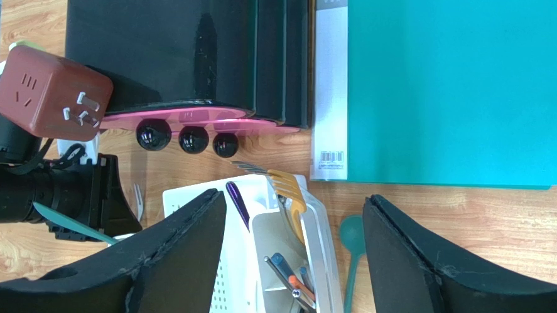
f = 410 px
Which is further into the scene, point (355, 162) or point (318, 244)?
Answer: Point (355, 162), by depth.
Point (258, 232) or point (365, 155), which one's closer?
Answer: Point (258, 232) is the nearer one.
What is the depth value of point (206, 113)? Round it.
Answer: Roughly 34 cm.
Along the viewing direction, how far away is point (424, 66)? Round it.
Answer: Looks like 40 cm.
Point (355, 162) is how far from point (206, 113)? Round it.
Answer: I get 17 cm.
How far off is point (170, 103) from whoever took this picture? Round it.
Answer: I'd say 32 cm.
